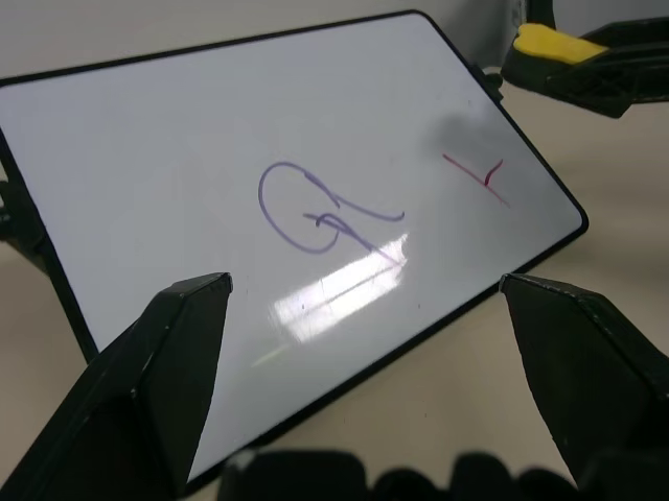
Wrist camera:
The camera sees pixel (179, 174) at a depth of one hundred ninety-nine millimetres.
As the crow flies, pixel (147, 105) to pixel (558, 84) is two hundred nine millimetres.
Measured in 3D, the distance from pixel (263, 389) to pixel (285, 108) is one hundred fifty-four millimetres.
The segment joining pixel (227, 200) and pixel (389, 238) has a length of eighty-six millimetres.
